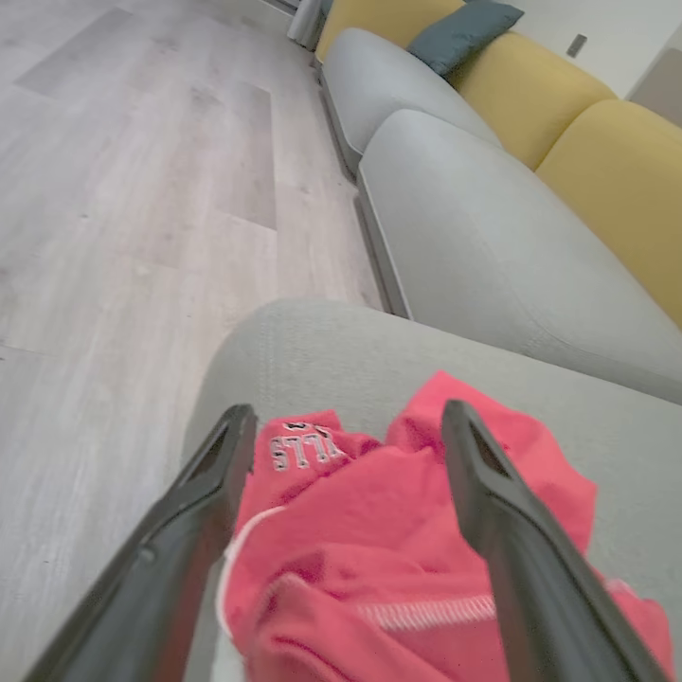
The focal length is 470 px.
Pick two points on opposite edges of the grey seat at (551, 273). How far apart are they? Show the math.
Actual size ≈ 91.5 cm
Edge pixels: (362, 192), (676, 327)
Size in the image = √((676 − 362)² + (327 − 192)²) = 342 px
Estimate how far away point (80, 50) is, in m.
1.627
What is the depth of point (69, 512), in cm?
58.8
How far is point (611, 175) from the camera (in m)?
1.419
